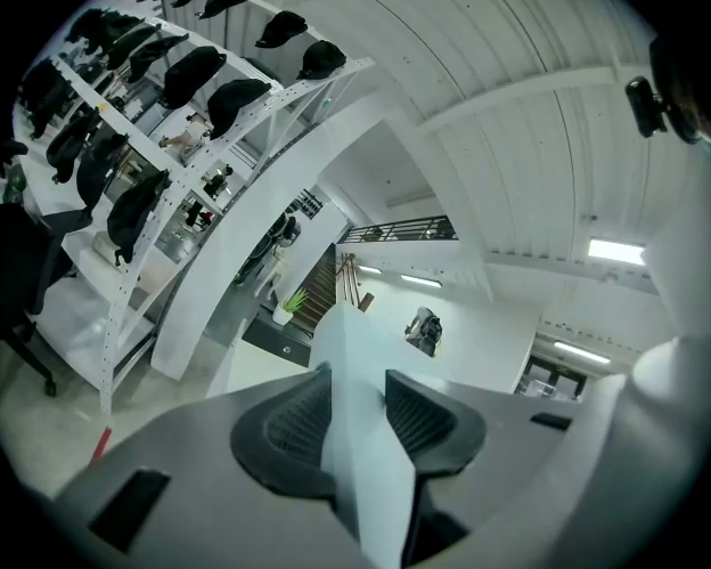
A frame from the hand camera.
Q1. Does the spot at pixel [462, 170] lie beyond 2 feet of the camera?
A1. yes

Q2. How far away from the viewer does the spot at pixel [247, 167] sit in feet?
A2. approx. 14.4 feet

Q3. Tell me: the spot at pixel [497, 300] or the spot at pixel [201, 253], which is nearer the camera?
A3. the spot at pixel [201, 253]

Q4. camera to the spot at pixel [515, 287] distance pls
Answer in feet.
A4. approx. 8.1 feet

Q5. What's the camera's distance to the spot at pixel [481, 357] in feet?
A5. approx. 8.4 feet

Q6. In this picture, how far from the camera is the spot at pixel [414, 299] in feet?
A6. approx. 14.1 feet

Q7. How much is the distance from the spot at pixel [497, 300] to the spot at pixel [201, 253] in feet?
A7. approx. 14.2 feet

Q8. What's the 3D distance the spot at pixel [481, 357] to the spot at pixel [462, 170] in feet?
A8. approx. 9.9 feet

